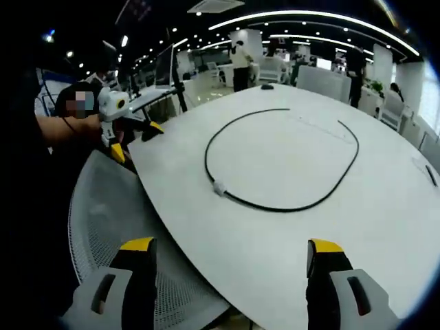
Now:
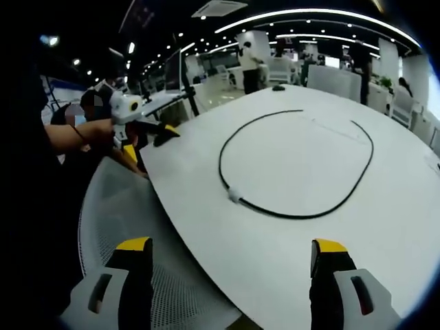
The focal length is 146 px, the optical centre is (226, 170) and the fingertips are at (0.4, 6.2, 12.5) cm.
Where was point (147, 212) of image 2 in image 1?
[136, 206]
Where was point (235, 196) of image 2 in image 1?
[220, 190]
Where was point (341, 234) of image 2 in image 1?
[324, 228]
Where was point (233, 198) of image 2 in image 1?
[218, 191]
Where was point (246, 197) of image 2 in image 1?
[231, 190]
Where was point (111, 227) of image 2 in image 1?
[100, 222]
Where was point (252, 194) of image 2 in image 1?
[237, 187]
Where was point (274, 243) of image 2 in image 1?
[259, 235]
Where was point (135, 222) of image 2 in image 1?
[124, 217]
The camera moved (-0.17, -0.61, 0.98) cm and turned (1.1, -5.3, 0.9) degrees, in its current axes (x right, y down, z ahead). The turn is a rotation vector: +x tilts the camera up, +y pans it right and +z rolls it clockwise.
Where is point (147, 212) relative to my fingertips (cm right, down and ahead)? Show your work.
Same point in image 1: (136, 206)
Lens distortion: too large to triangulate
Depth by eye ~ 29.8 cm
Right of the camera ~ -18.7 cm
Down from the camera ~ 9.8 cm
From the fingertips = (right, down, depth) - fingertips = (-18.7, 9.8, 29.8) - (0.4, 6.2, 12.5) = (-19.1, 3.6, 17.3) cm
Between the fingers? no
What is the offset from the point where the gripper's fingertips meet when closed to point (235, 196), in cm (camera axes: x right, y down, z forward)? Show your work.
Same point in image 1: (220, 190)
Lens distortion: small
Corrected for the turn = (220, 190) rotated by (-1.1, 5.3, -0.9) degrees = (234, 193)
Disparity in y = 193 - 196 = -3 px, too small to triangulate
Depth by eye ~ 29.8 cm
Right of the camera ~ 1.8 cm
Down from the camera ~ 5.5 cm
From the fingertips = (right, down, depth) - fingertips = (1.8, 5.5, 29.8) - (0.4, 6.2, 12.5) = (1.4, -0.7, 17.3) cm
Between the fingers? no
